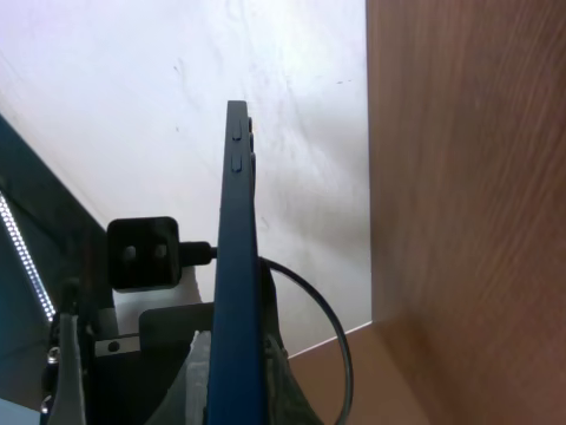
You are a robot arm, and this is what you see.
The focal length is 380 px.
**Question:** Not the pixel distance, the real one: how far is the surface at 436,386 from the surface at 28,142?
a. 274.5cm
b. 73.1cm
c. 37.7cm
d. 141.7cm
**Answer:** b. 73.1cm

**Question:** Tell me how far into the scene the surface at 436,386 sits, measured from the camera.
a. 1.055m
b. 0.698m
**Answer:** b. 0.698m

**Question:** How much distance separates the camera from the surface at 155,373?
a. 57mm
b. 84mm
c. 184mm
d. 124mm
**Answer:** c. 184mm

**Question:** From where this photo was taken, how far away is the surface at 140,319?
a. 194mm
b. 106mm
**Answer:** a. 194mm

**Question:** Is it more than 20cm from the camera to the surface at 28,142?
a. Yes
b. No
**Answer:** a. Yes

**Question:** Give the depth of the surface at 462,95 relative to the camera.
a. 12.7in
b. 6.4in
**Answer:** a. 12.7in

